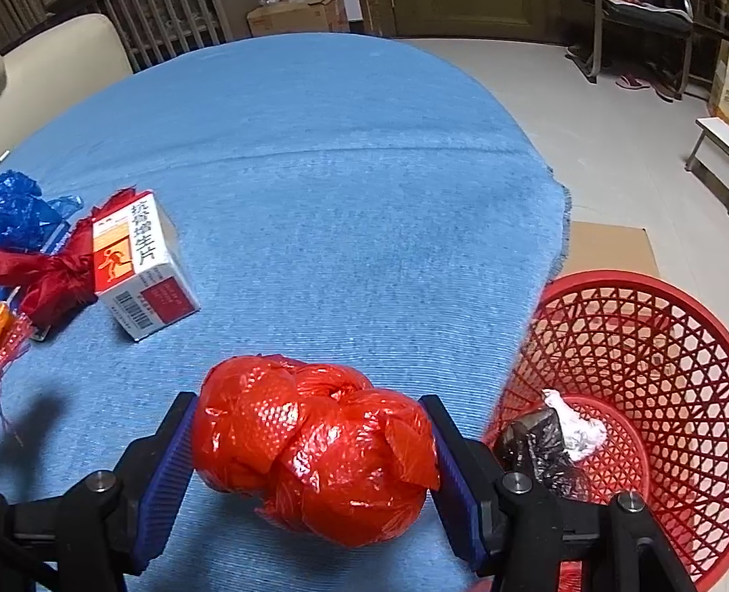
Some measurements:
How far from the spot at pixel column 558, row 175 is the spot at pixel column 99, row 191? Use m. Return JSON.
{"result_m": 1.313}
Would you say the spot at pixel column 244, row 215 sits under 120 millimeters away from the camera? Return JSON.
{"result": false}
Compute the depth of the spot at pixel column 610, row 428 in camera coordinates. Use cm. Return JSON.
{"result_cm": 32.7}
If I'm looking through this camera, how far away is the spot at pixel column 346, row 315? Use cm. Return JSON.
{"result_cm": 21.7}
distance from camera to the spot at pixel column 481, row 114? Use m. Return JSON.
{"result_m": 0.340}
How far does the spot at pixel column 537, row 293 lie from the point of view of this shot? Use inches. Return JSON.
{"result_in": 8.8}
